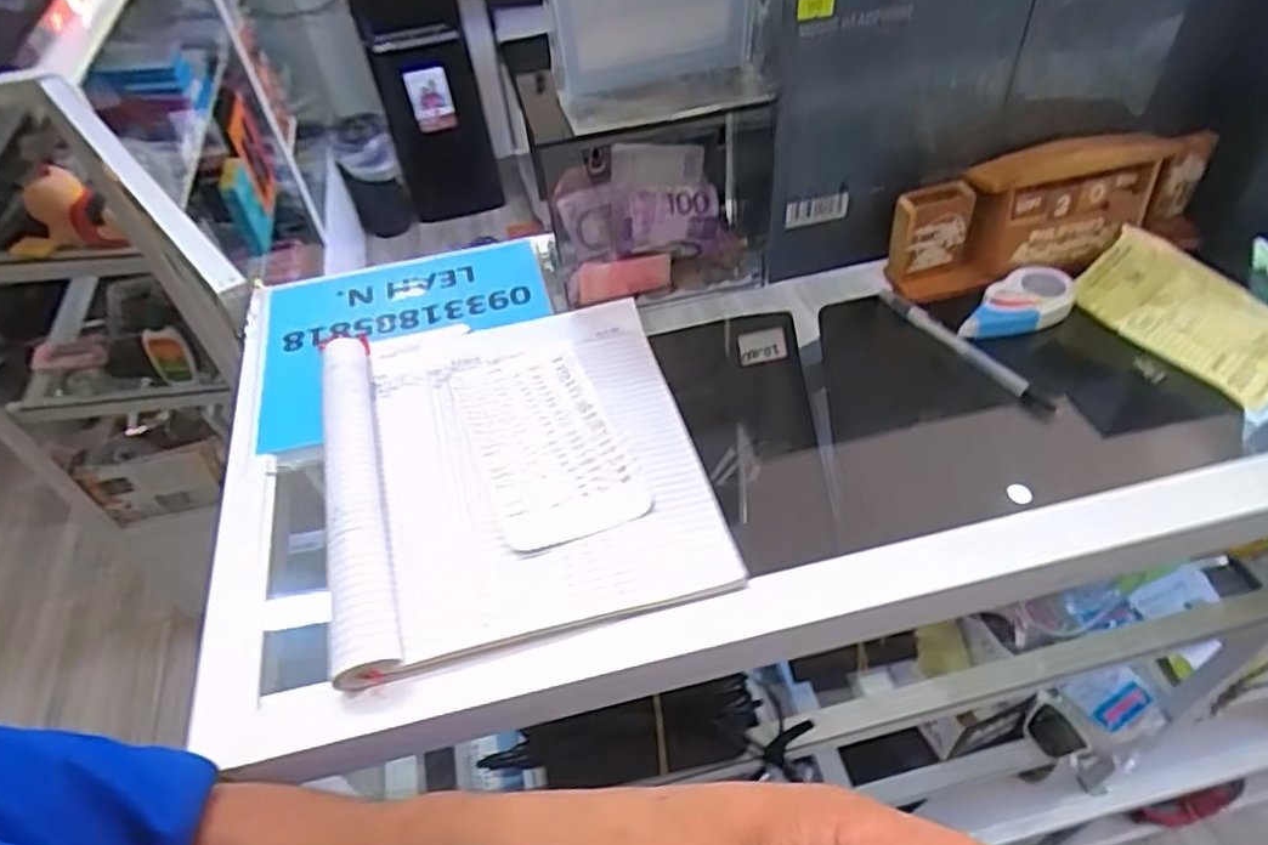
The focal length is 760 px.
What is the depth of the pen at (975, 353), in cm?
52.3
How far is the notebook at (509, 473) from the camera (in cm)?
46.8
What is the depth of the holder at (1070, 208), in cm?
54.4
